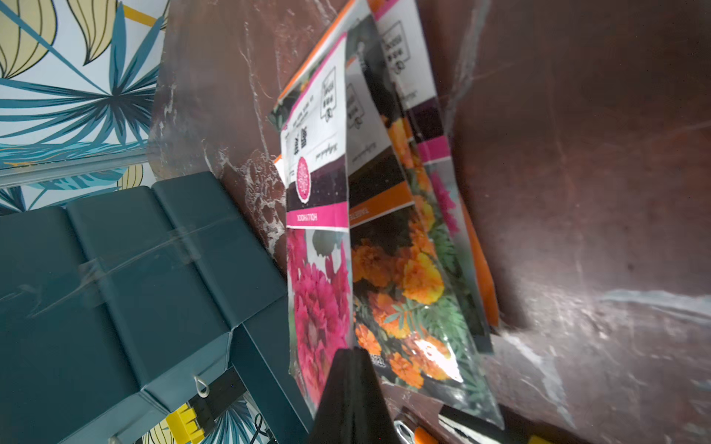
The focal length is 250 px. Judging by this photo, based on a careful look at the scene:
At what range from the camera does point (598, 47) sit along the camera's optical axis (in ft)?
0.270

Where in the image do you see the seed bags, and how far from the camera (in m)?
(384, 269), 0.148 m

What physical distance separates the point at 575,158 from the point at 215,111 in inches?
13.16

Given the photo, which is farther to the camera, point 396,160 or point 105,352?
point 105,352

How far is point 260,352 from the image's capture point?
0.822 ft

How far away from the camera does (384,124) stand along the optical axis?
12.5cm

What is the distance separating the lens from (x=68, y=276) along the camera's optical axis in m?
0.224

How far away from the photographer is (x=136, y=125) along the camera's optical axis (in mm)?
593

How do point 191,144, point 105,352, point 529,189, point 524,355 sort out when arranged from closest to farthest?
1. point 529,189
2. point 524,355
3. point 105,352
4. point 191,144

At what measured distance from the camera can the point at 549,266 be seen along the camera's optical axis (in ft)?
0.367

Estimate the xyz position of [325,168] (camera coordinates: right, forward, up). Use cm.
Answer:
(-1.1, 11.8, 2.2)

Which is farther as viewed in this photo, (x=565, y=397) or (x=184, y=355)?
(x=184, y=355)

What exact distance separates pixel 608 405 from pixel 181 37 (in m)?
0.465

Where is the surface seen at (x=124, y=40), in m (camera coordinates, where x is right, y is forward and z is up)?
(-0.327, 0.361, 0.241)

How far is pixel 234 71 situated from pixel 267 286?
0.211 meters

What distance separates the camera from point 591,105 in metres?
0.088

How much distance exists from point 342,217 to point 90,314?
258 millimetres

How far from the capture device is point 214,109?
0.298m
